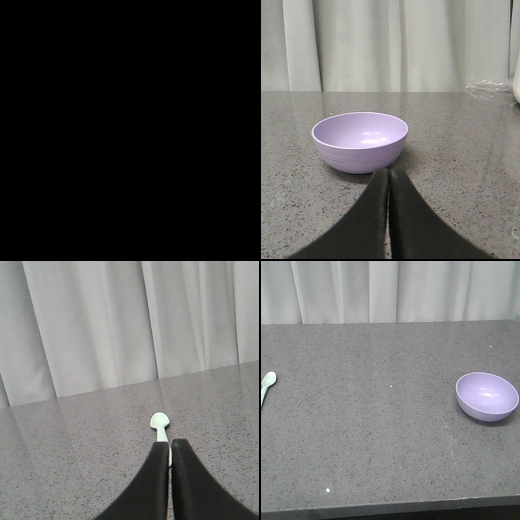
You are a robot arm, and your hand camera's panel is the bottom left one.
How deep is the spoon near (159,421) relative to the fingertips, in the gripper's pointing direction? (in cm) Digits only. 32.0
